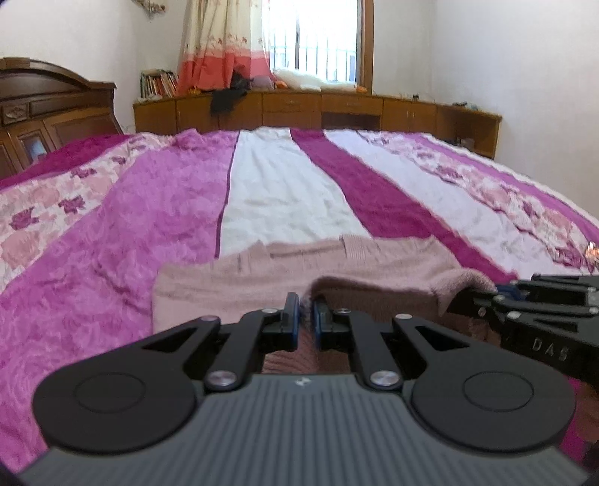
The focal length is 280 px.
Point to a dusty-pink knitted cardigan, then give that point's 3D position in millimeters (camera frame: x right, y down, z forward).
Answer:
(232,284), at (-97, 75, 367)

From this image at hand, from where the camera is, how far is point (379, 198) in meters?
0.670

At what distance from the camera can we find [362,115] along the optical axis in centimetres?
244.1

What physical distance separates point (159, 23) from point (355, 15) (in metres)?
2.118

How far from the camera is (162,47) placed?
80.96 inches

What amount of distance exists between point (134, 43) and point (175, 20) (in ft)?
1.767

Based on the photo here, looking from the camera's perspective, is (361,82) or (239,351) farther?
(361,82)

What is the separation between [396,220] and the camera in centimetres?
57.4

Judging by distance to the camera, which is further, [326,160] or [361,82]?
[361,82]

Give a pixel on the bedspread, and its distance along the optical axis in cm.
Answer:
(285,194), 67.1 cm

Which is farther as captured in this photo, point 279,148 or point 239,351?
point 279,148

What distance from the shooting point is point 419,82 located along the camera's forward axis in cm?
269.3

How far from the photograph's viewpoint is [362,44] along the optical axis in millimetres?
2485

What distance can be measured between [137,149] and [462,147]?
2562mm

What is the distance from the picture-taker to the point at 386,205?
24.90 inches

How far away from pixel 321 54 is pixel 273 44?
545mm

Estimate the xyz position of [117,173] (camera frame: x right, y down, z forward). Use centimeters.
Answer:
(-66.6, -20.4, 81.9)

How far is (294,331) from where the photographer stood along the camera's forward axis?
9.6 cm

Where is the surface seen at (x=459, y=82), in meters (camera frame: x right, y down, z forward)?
(1.576, -1.498, 2.202)
